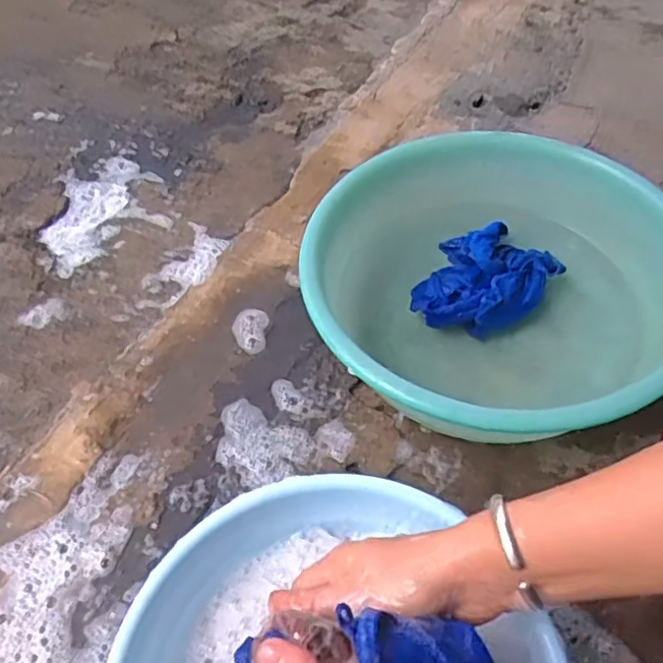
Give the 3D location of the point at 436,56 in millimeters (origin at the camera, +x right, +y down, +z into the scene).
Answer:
(166, -433, 990)

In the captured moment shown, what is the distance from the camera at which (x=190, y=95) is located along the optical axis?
1.00 meters

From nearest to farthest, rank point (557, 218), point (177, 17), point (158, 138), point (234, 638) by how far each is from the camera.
point (234, 638), point (557, 218), point (158, 138), point (177, 17)

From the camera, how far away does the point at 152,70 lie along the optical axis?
1068 mm

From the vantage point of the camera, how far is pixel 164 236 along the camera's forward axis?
0.79 meters

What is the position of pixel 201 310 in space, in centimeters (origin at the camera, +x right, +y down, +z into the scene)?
(-14.4, -2.3, 69.7)

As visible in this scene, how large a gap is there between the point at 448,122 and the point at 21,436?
2.228 feet

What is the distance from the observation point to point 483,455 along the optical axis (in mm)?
579

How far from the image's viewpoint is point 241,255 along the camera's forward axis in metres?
0.75

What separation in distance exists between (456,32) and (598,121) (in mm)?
307

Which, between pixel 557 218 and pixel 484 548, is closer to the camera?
pixel 484 548

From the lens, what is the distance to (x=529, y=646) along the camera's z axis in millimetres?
409

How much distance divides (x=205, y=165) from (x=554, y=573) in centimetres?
72.3

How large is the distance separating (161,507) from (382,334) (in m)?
0.26

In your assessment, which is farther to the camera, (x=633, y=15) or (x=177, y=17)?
(x=177, y=17)

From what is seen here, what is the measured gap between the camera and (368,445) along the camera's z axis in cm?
59.3

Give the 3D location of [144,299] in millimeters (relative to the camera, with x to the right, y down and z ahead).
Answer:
(-215, -37, 723)

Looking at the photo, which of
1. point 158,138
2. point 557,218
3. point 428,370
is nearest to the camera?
point 428,370

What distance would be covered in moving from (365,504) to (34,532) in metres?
0.30

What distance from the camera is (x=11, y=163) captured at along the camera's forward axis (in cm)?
92.8

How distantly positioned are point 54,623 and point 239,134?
66.9 cm

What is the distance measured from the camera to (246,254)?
749 mm

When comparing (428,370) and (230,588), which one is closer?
(230,588)
